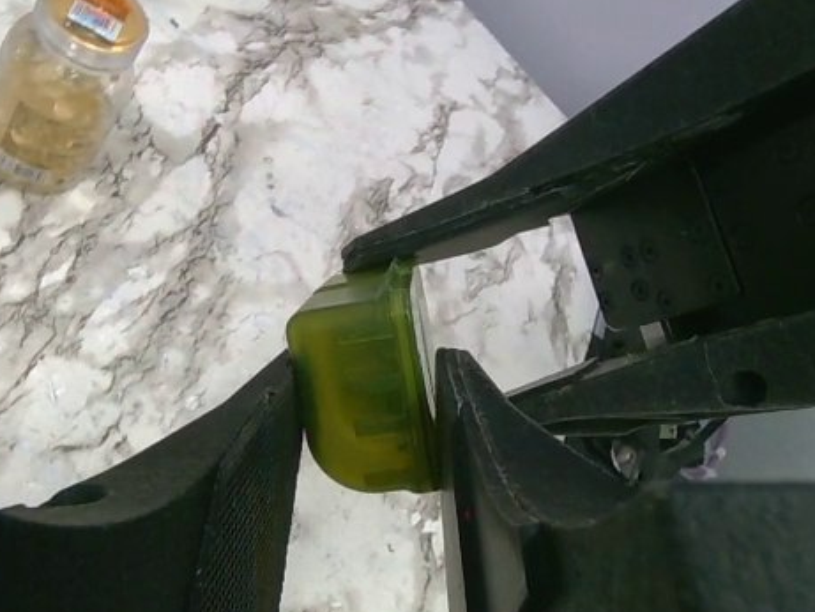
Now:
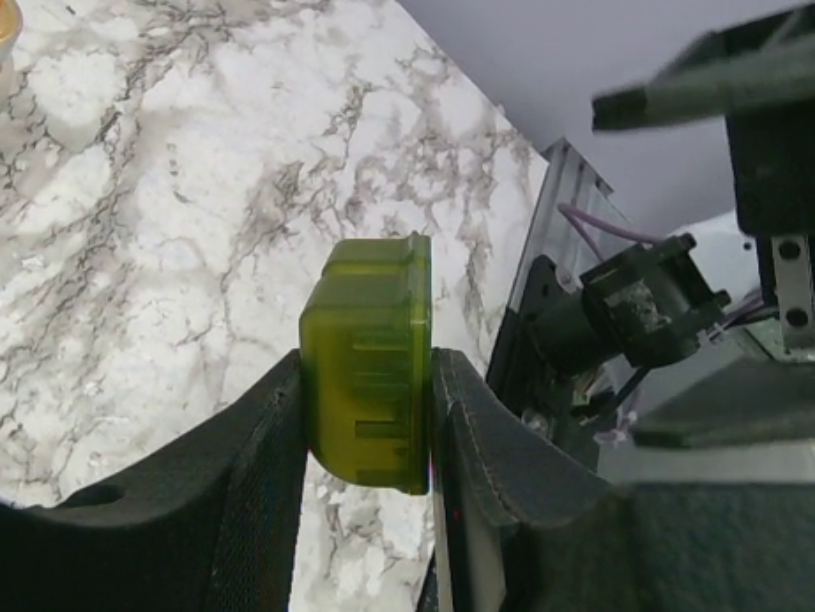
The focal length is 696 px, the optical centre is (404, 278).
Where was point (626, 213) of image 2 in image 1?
hidden
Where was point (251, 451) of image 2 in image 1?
on the gripper
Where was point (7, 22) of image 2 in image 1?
[135, 28]
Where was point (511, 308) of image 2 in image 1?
[597, 335]
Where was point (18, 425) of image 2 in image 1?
[123, 437]
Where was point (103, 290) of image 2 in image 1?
[204, 302]
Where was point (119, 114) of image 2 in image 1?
[219, 125]
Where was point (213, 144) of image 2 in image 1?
[307, 158]
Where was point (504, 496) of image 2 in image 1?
on the gripper
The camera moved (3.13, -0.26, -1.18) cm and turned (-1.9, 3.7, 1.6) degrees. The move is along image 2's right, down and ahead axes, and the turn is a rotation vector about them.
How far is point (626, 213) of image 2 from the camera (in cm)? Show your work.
Match in image 1: hidden, so can't triangulate
Estimated depth ≈ 82.6 cm
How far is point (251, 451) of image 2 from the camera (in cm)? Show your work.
Match in image 1: it moves with the camera, so can't triangulate
Estimated depth ≈ 8.9 cm
